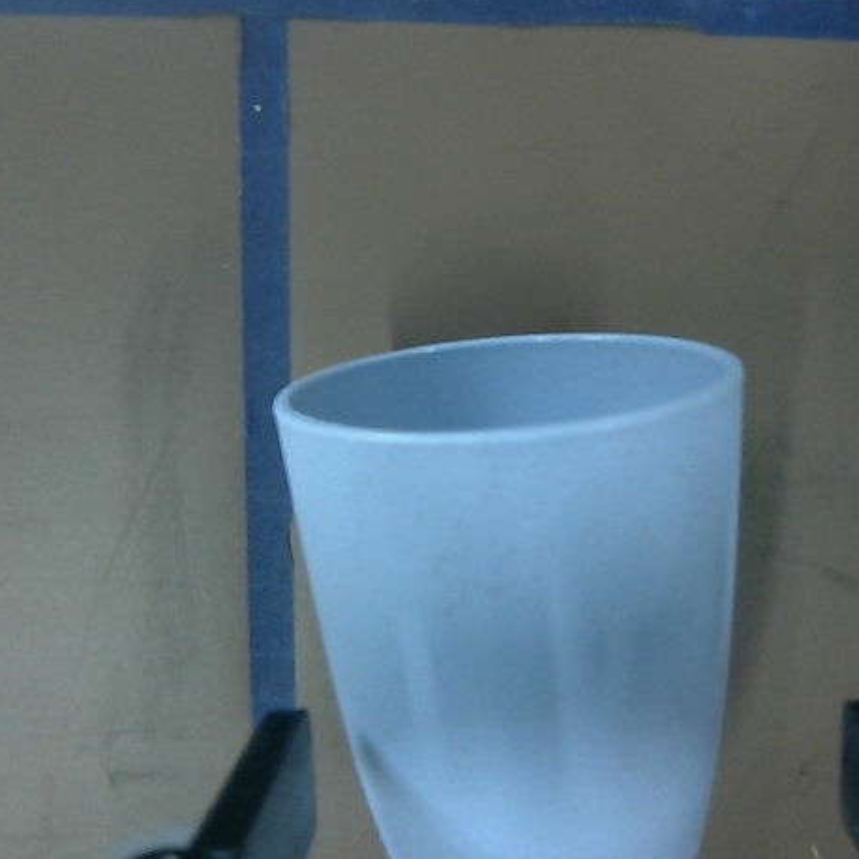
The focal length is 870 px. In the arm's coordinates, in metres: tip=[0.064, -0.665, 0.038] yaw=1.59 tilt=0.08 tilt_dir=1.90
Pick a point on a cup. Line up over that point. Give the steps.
Cup: pixel (516, 501)
Spot straight below the gripper: (571, 724)
Error right in the image ~ -0.012 m
Error up in the image ~ 0.048 m
Image right, in the arm's axes = (cos(yaw), sin(yaw)) = (cos(1.59), sin(1.59)) = (-0.019, 1.000)
Image up, in the arm's axes = (-sin(yaw), cos(yaw)) = (-1.000, -0.019)
Move = error right * image right + error up * image up = -0.012 * (-0.019, 1.000) + 0.048 * (-1.000, -0.019) = (-0.048, -0.013) m
Target = tip + move = (0.064, -0.665) + (-0.048, -0.013) = (0.016, -0.678) m
Length of the move = sqrt((-0.048)**2 + (-0.013)**2) = 0.050 m
Lined up already (within 0.02 m)? 0.050 >= 0.02, so no
